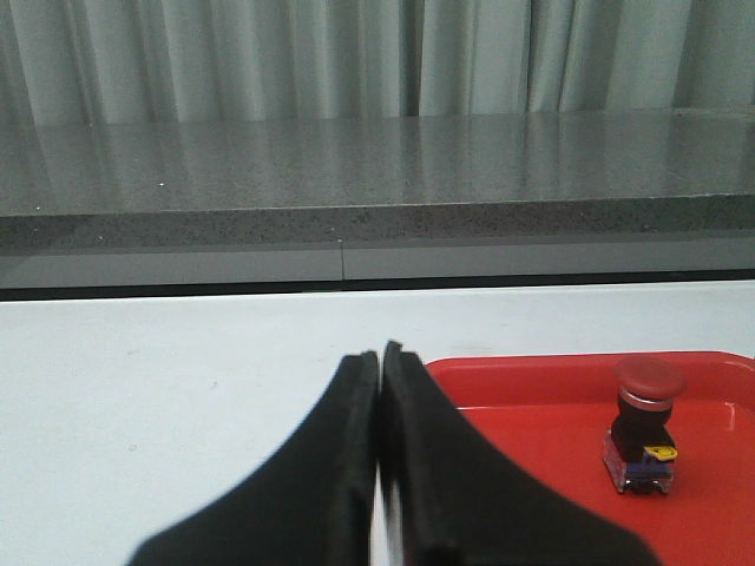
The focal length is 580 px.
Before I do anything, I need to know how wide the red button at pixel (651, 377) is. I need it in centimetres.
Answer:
3.6 cm
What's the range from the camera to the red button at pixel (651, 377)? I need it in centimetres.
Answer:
32.9 cm
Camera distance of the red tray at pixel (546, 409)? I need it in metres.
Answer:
0.427 m
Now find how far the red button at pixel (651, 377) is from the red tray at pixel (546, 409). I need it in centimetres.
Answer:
11.2 cm
